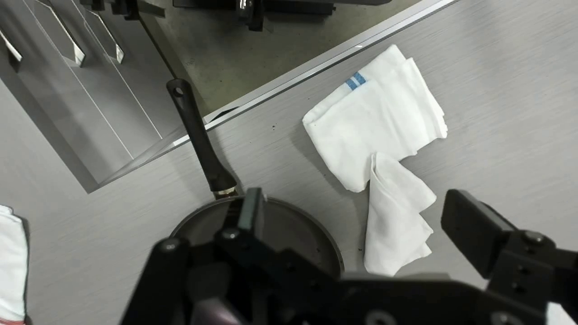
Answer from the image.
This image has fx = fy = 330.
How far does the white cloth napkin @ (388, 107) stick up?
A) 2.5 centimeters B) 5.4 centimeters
A)
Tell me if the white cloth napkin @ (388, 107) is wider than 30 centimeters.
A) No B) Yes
A)
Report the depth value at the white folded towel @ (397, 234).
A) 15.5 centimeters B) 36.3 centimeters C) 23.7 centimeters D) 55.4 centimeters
D)
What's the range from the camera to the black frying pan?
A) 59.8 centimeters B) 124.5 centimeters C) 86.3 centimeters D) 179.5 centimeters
A)
